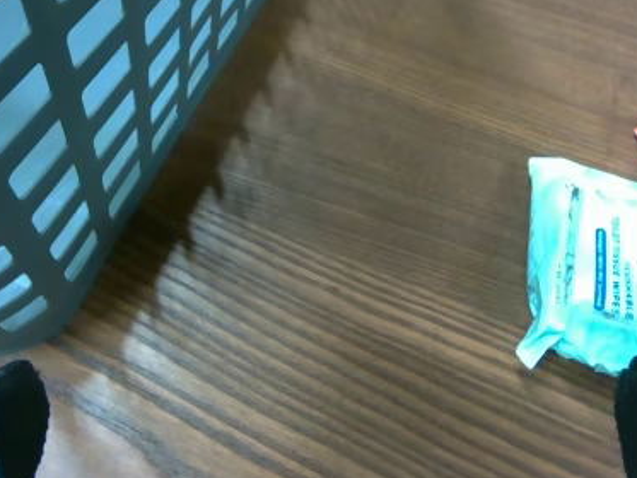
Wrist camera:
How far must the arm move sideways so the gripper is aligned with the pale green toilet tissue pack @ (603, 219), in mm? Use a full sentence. Lining my fingers up with the pale green toilet tissue pack @ (603, 219) takes a sideways move of 136 millimeters right.
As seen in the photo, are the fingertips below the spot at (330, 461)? No.
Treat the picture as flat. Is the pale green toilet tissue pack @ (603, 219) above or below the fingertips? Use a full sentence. In the picture, the pale green toilet tissue pack @ (603, 219) is above the fingertips.
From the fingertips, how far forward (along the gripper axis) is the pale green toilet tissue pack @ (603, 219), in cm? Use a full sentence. For the fingertips to be even with the pale green toilet tissue pack @ (603, 219), the arm must advance 17.3 centimeters.
